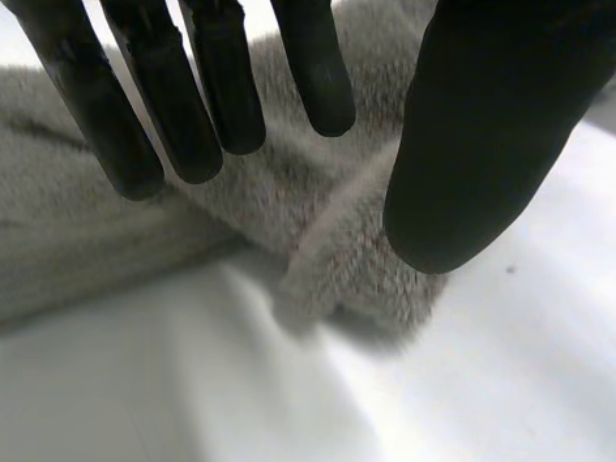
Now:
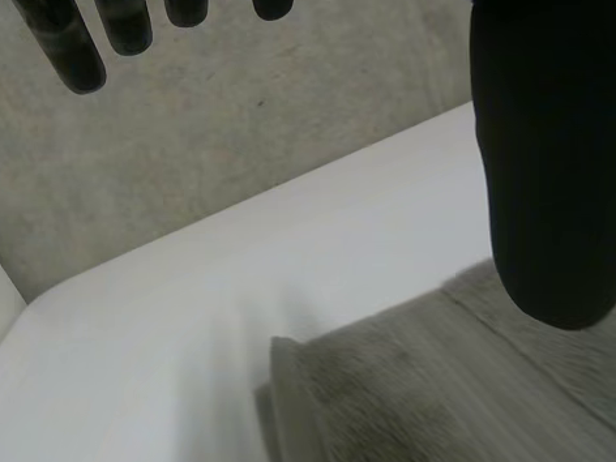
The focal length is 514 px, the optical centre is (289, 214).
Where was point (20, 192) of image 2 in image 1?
out of view
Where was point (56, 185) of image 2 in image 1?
out of view
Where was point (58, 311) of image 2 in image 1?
out of view
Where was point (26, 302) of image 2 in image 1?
out of view
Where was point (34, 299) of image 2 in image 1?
out of view
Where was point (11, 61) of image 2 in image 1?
out of view
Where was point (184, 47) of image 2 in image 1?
out of view
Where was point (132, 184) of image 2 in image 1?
out of view
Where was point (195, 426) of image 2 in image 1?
out of view
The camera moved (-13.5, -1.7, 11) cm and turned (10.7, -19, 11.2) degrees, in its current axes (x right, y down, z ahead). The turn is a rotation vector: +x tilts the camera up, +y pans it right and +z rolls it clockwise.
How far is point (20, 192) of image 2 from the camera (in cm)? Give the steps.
Same point in image 1: out of view, so can't triangulate
Depth by eye ≈ 59.2 cm
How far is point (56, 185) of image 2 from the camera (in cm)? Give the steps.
Same point in image 1: out of view, so can't triangulate
Depth by eye ≈ 59.7 cm
